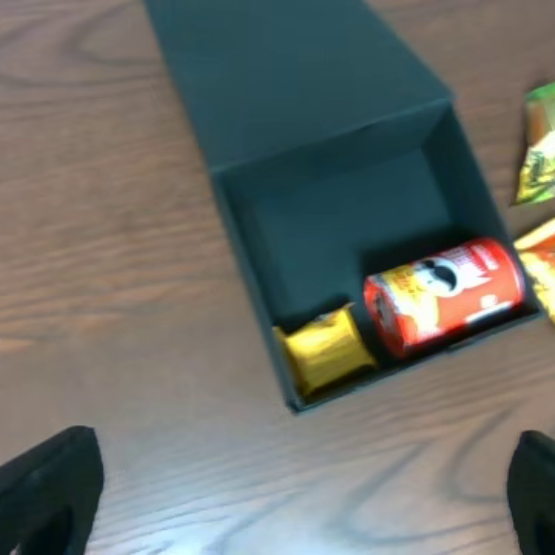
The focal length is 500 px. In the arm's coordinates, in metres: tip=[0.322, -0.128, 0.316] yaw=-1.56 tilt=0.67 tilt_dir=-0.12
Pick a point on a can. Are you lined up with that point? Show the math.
Can: at (443, 292)
Going straight down, the gripper lands at: (258, 399)
Gap right in the picture ≈ 0.133 m
Gap up in the picture ≈ 0.080 m
Picture right, in the arm's axes = (cos(yaw), sin(yaw)) = (cos(-1.56), sin(-1.56)) = (0.011, -1.000)
Picture up, in the arm's axes = (-sin(yaw), cos(yaw)) = (1.000, 0.011)
Move = gap right · picture right + gap up · picture up = 0.133 · (0.011, -1.000) + 0.080 · (1.000, 0.011) = (0.081, -0.132) m
Target = tip + move = (0.322, -0.128) + (0.081, -0.132) = (0.403, -0.260) m
Length of the move = √(0.081² + (-0.132)²) = 0.155 m
Lined up (within 0.02 m)? 0.155 ≥ 0.02, so no
